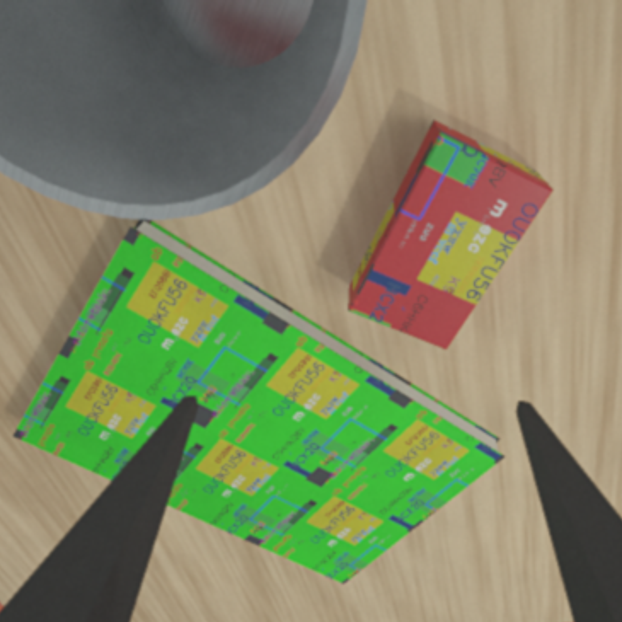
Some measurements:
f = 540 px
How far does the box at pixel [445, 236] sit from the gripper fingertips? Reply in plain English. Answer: The fingertips are 9.3cm from the box.
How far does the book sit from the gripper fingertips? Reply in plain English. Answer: The fingertips are 14.0cm from the book.
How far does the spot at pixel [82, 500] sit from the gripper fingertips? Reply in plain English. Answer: The fingertips are 25.4cm from the spot at pixel [82, 500].
